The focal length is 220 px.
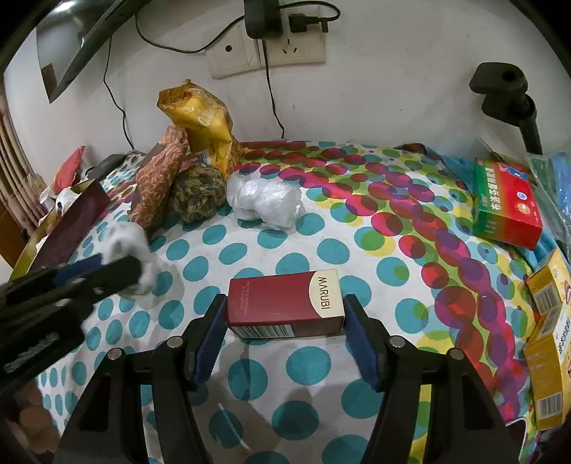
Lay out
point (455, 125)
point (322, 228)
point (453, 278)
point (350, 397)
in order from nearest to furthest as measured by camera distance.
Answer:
point (350, 397) → point (453, 278) → point (322, 228) → point (455, 125)

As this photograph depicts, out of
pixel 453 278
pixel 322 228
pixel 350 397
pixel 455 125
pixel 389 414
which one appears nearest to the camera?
pixel 389 414

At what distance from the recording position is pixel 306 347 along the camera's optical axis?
11.7cm

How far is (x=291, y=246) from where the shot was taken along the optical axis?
171 millimetres

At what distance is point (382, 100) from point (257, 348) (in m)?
0.301

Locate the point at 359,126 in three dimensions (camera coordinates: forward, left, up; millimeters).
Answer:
(259, -102, 159)

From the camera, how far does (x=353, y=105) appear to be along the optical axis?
0.240 meters

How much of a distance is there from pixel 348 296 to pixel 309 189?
0.433 ft

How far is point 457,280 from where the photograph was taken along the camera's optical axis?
0.124 metres

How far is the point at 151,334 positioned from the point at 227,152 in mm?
180

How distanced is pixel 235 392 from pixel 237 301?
0.184 feet

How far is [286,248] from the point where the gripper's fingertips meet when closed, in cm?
5.1

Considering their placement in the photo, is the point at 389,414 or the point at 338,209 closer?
the point at 389,414

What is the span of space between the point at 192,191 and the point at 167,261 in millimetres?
68

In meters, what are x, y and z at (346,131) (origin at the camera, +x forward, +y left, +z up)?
(0.272, -0.087, 0.155)

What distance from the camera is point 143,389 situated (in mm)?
102

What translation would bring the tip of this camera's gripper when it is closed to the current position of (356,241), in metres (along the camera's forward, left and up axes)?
(0.035, -0.054, 0.037)

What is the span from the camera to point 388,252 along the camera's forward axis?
0.499ft

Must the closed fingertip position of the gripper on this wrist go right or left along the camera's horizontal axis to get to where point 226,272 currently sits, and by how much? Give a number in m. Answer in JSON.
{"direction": "left", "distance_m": 0.046}

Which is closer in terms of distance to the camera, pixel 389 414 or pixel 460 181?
pixel 389 414

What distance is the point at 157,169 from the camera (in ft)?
0.549

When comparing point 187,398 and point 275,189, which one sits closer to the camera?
point 187,398

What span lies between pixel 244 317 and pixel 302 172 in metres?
0.180

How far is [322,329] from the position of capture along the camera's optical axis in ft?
0.367

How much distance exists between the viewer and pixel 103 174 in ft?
1.267

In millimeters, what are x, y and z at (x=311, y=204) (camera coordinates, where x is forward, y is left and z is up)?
(200, -24, 34)

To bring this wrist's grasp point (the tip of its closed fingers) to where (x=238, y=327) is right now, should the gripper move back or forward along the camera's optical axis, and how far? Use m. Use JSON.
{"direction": "back", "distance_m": 0.022}
